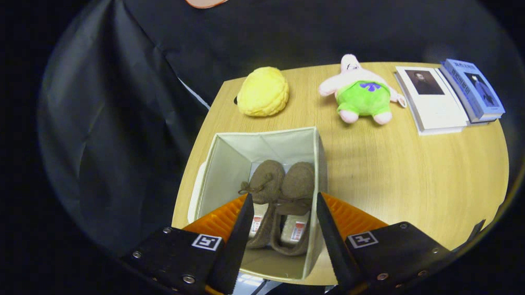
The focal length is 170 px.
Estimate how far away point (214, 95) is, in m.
0.967
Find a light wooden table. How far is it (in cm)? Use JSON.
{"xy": [415, 176], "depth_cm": 28.8}
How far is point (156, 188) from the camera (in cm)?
65.3
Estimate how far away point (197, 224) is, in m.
0.085
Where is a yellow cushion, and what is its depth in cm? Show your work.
Pixel: (263, 91)
Endpoints: (238, 91), (289, 91)
Size in the image = 289 - 238 = 51 px
Actual size: about 14.3 cm
Depth = focal length * actual size / size in the image = 170 * 14.3 / 51 = 47.7 cm
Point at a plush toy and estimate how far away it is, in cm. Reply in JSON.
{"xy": [362, 90], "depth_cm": 34.4}
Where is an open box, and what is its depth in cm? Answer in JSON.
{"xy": [238, 153], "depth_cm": 35.5}
